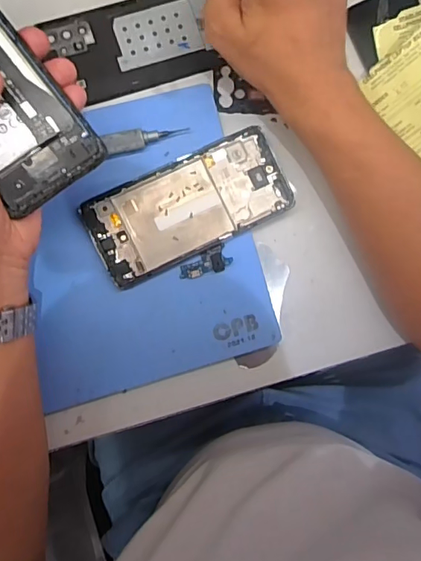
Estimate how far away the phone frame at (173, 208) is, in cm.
38.1
